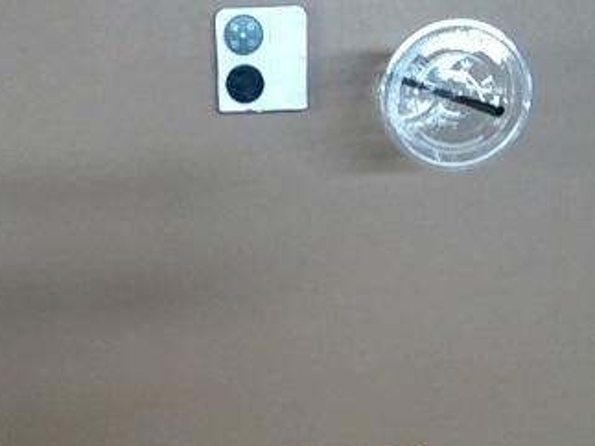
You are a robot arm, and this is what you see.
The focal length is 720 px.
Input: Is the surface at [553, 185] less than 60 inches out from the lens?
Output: yes
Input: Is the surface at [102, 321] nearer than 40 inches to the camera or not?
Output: yes
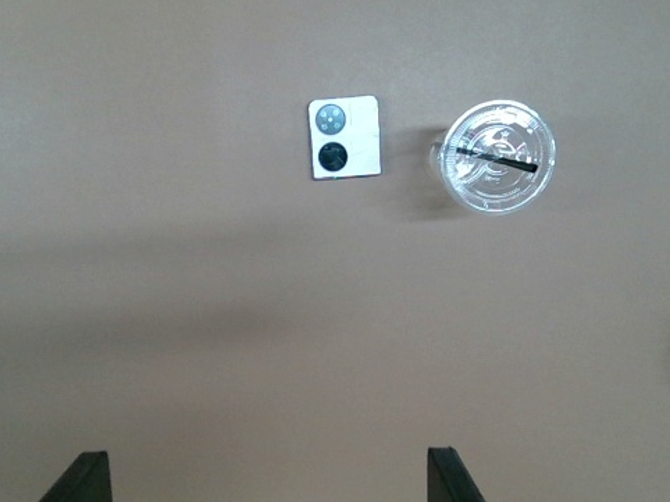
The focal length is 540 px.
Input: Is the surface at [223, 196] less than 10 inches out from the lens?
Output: no
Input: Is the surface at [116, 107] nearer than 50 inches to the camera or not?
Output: yes
